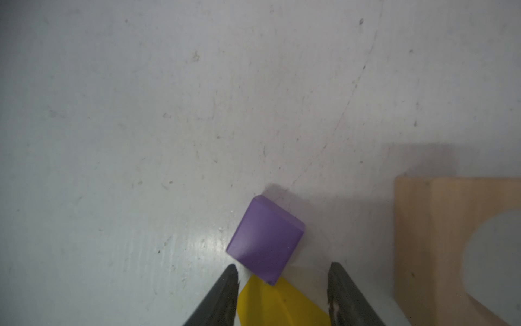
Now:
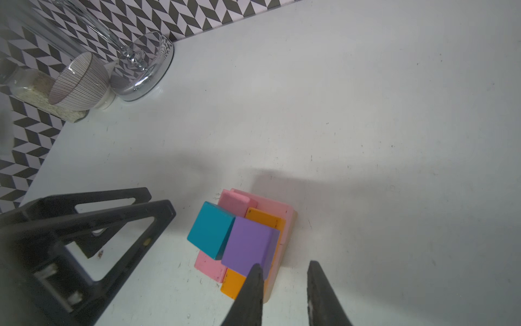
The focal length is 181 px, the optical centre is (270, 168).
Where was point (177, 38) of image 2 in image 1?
out of view
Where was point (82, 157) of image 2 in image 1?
out of view
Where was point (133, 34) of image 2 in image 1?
out of view
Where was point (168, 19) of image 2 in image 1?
out of view
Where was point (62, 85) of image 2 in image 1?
out of view
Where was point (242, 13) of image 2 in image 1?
out of view
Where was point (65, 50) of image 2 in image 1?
out of view
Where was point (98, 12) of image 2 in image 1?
out of view
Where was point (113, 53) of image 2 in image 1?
out of view
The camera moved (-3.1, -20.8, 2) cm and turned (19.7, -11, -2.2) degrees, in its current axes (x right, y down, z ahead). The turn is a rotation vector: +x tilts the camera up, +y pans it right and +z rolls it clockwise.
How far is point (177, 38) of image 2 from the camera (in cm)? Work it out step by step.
In image 1: out of view, so can't triangulate
Depth ≈ 36.9 cm
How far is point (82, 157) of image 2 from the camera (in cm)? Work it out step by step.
In image 1: out of view, so can't triangulate
Depth ≈ 33.3 cm
